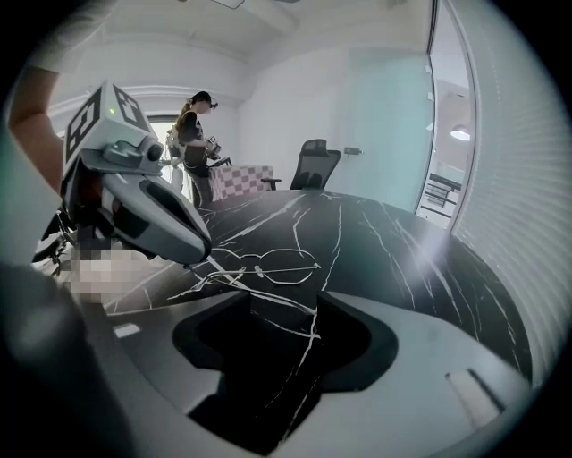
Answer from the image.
Along the camera's viewing axis, pixel (x=321, y=136) is fifty-eight inches out.
Ranking pixel (x=389, y=277) and pixel (x=208, y=111) by depth, the farther comes out as pixel (x=208, y=111).
Along the camera's viewing axis, pixel (x=391, y=207) is eighteen inches out.
Pixel (x=303, y=156) sits fifty-seven inches from the camera.
The depth of pixel (x=315, y=278) is six inches.
Relative to the camera, pixel (x=365, y=151) sits at a depth of forty-eight inches.
